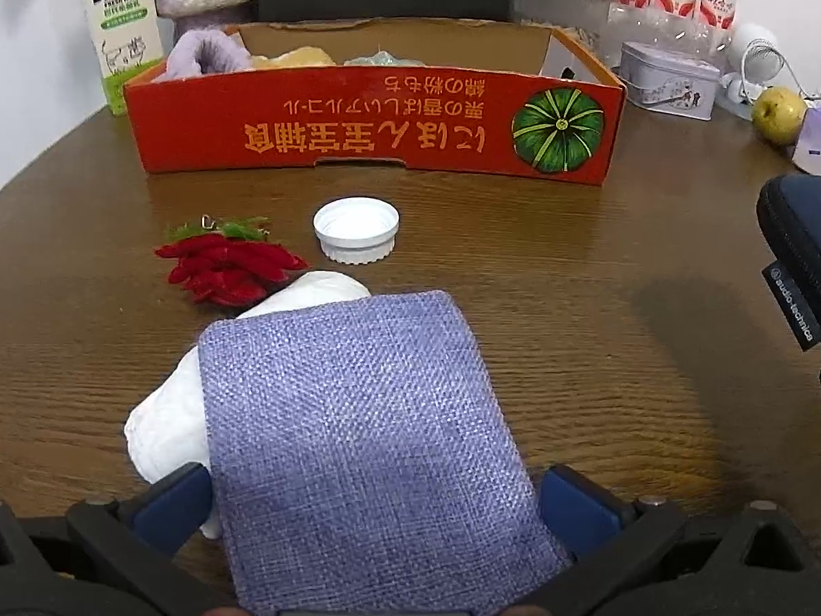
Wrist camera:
Suppose we store range-from-camera for the white bottle cap @ 357,229 and the purple woven pouch. Which gets the maximum of the two ranges, the white bottle cap @ 357,229 or the purple woven pouch?
A: the white bottle cap
B: the purple woven pouch
A
Compared with the white bottle cap @ 357,229, does the purple woven pouch need the focus ring turned more toward infinity?
A: yes
B: no
B
